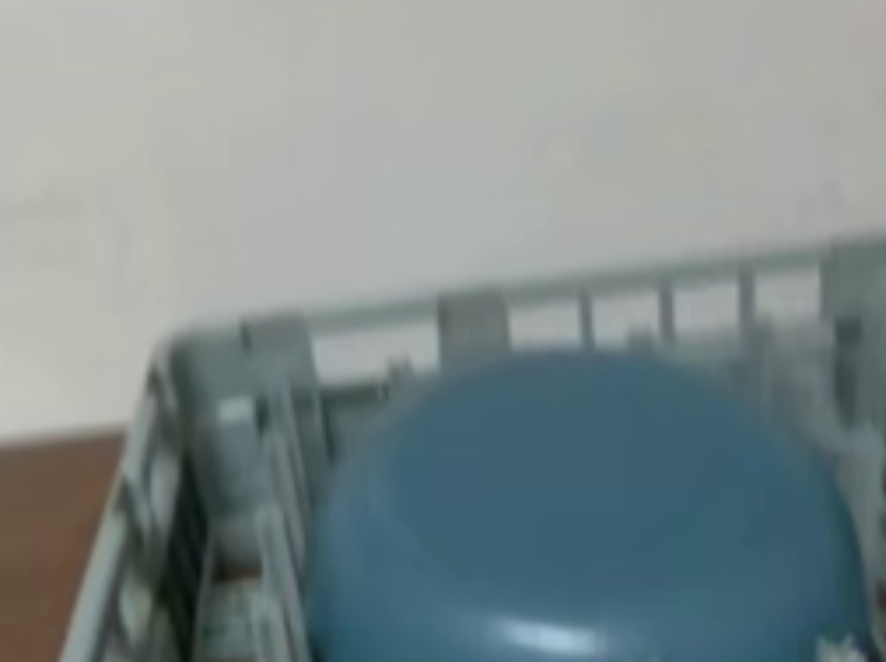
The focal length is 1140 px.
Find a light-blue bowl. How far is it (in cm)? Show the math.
Position in the image: (586, 527)
Edges: (313, 576), (859, 576)
Apparent span = 859 - 313 = 546 px
Real span ~ 17.5 cm
Distance = focal length * real span / apparent span = 1140 * 17.5 / 546 = 36.5 cm
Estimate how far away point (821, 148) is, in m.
0.604
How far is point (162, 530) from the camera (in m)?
0.447
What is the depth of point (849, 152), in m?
0.605
